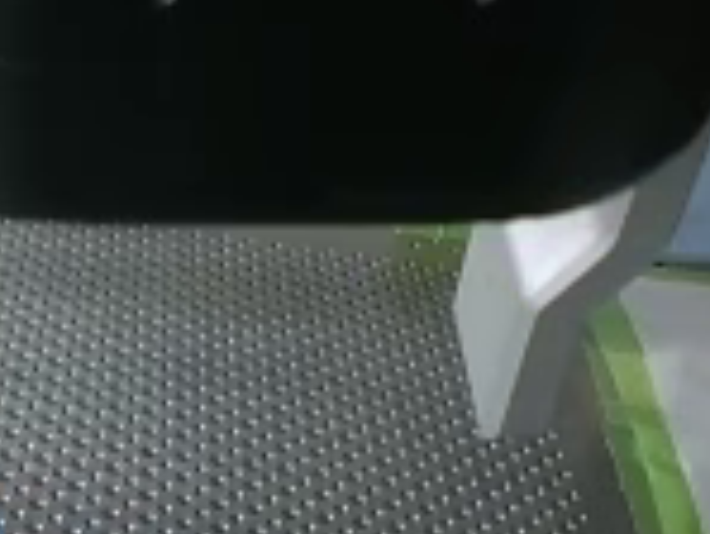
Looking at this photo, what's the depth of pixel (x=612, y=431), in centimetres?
Around 94.4 centimetres.
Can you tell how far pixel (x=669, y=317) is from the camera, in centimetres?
It's about 110.4 centimetres away.
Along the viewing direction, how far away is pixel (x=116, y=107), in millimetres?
Roughly 91 millimetres from the viewpoint.
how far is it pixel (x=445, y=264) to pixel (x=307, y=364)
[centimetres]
That's roughly 19.6 centimetres.
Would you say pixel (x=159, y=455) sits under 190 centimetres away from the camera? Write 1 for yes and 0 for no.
1
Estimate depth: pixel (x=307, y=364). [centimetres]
I'd say 93.7 centimetres.
